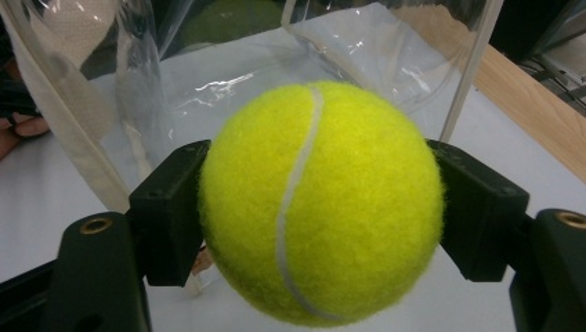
Please tell me whether the spot at [372, 184] or the spot at [26, 208] is farther from the camera. the spot at [26, 208]
Please tell me whether the spot at [400, 177] or the spot at [282, 69] is farther from the camera. the spot at [282, 69]
Please tell me whether the spot at [563, 145] or the spot at [512, 78] is farther from the camera. the spot at [512, 78]
Between the spot at [223, 300] and the spot at [400, 177], how far is it? 0.202 metres
I want to know how far the spot at [223, 300] is from the camera. 0.225 metres
